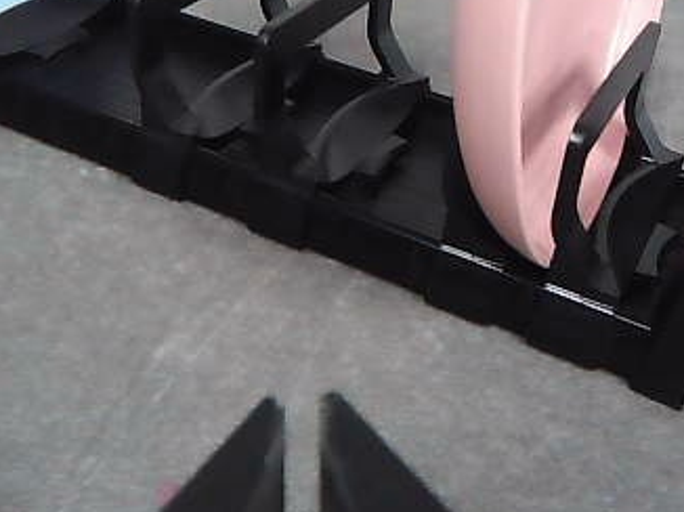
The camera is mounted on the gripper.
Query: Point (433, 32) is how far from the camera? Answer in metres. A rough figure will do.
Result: Around 0.52 metres
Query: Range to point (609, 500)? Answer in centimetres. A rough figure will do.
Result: Around 27 centimetres
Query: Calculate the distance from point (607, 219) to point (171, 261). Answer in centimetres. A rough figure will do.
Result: Around 15 centimetres
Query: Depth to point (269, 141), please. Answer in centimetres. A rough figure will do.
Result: Around 34 centimetres
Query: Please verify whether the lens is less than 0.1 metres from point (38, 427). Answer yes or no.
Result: No
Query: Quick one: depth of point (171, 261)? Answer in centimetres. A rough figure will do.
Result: Around 33 centimetres
